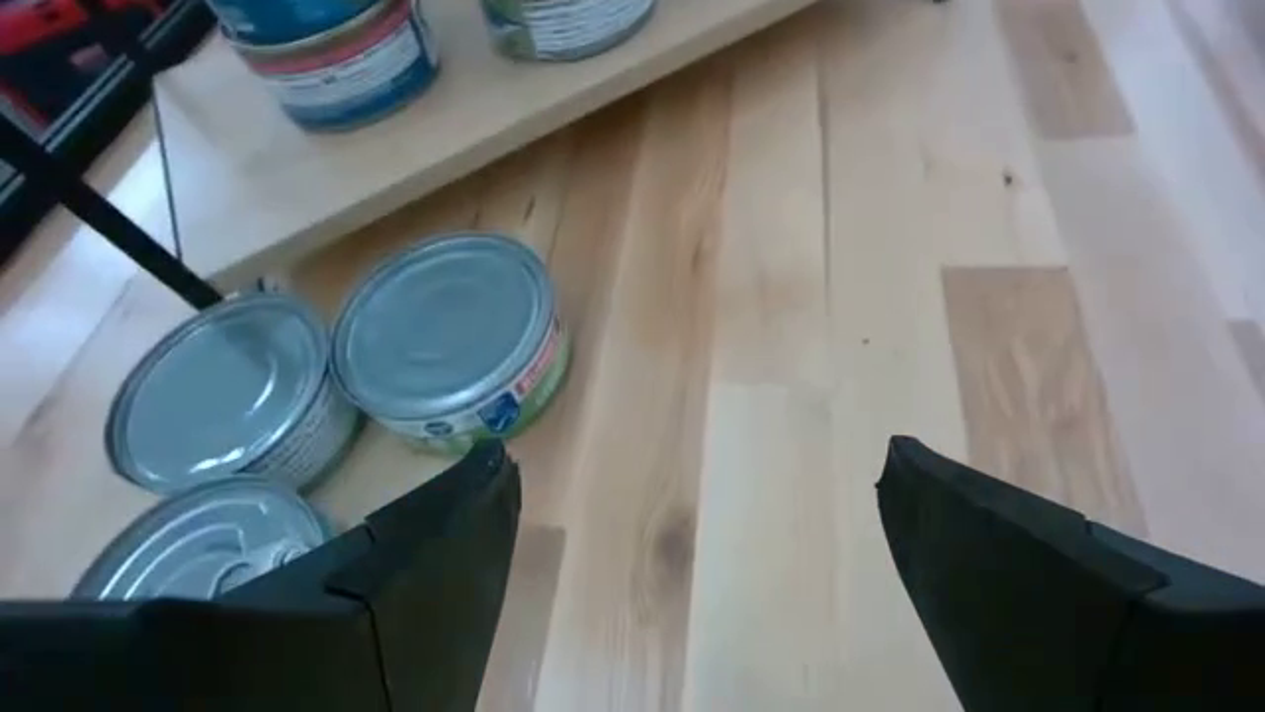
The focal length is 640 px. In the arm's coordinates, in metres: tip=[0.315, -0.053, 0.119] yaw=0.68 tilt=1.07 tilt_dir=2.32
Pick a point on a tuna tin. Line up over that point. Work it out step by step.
Tuna tin: at (449, 337)
Spot straight below the gripper: (718, 653)
Offset right in the picture ~ -0.087 m
Offset up in the picture ~ 0.101 m
Picture right, in the arm's axes = (cos(yaw), sin(yaw)) = (cos(0.68), sin(0.68)) = (0.778, 0.629)
Picture up, in the arm's axes = (-sin(yaw), cos(yaw)) = (-0.629, 0.778)
Move = offset right * picture right + offset up * picture up = -0.087 * (0.778, 0.629) + 0.101 * (-0.629, 0.778) = (-0.131, 0.024) m
Target = tip + move = (0.315, -0.053) + (-0.131, 0.024) = (0.184, -0.029) m
Distance to move = sqrt((-0.131)**2 + 0.024**2) = 0.133 m
Lined up to begin with (within 0.02 m)? 0.133 >= 0.02, so no
